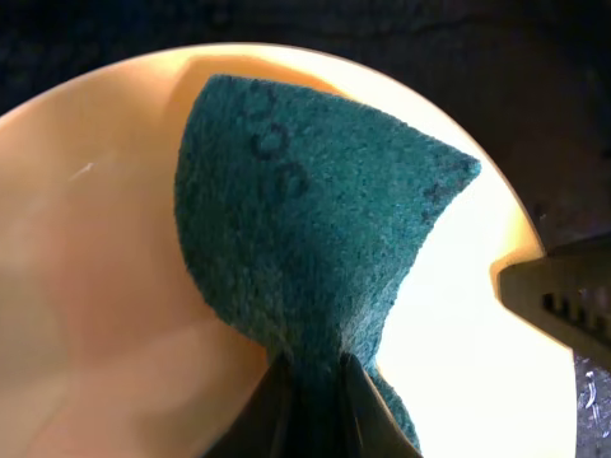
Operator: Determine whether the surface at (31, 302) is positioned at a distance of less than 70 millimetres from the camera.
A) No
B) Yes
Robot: A
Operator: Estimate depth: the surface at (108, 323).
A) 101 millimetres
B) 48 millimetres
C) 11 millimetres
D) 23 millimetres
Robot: A
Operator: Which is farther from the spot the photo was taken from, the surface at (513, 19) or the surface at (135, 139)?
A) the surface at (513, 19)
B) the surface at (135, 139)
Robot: A
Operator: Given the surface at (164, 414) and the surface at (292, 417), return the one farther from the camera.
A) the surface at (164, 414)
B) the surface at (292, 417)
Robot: A
